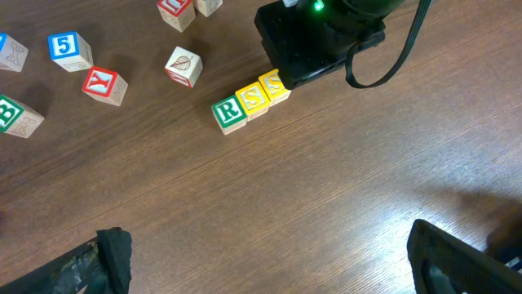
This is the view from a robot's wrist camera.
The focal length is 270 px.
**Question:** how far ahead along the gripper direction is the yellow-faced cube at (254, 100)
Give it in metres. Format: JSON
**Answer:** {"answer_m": 0.218}

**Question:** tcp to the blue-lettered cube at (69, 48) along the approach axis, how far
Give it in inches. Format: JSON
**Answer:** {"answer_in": 9.3}

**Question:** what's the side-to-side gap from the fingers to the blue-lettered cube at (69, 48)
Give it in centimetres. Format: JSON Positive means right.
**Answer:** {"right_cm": -21.1}

